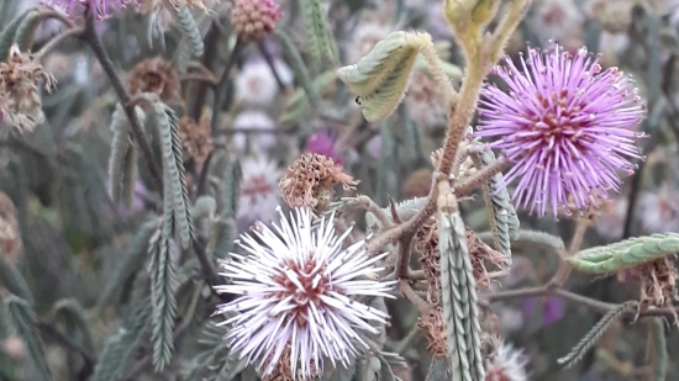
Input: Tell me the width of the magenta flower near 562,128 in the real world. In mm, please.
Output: 20
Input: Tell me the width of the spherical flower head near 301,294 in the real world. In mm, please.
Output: 20
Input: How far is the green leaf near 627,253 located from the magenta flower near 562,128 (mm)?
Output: 19
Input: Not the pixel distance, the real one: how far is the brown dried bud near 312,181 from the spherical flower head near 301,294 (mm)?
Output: 16
